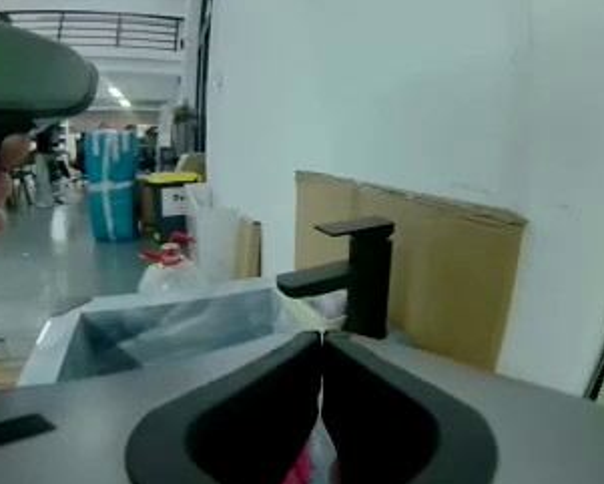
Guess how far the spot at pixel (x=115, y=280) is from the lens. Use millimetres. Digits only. 1817
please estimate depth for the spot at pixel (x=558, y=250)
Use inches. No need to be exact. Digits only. 10
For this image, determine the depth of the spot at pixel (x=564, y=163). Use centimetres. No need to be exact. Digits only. 23
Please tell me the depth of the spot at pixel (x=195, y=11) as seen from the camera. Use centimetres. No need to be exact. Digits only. 450
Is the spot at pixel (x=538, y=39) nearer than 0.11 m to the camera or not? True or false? false
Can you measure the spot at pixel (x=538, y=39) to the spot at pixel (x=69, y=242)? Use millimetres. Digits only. 3116
